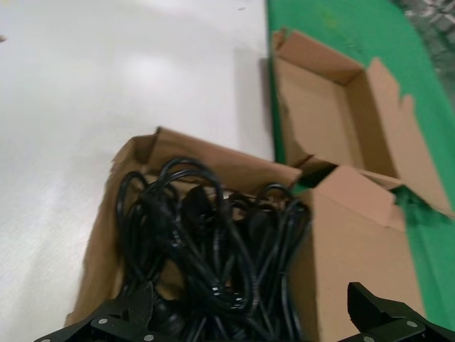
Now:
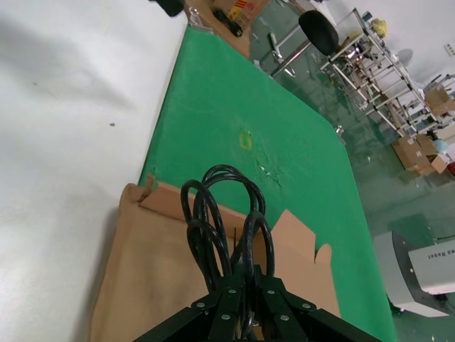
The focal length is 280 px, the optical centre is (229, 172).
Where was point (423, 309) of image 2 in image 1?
out of view
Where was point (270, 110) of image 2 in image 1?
out of view
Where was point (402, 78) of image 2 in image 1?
out of view
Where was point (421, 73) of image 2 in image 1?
out of view
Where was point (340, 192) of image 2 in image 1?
[416, 65]
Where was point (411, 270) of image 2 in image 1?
out of view
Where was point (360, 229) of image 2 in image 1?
[438, 93]
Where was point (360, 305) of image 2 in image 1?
[443, 143]
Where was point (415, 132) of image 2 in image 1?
out of view
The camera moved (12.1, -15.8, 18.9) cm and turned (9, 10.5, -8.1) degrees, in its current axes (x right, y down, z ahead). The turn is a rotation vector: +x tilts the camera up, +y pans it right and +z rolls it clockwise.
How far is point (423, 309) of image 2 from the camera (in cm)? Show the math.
Same point in image 1: out of view, so can't triangulate
Estimated depth ≈ 194.0 cm
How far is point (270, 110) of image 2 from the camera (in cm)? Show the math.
Same point in image 1: out of view, so can't triangulate
Estimated depth ≈ 68.3 cm
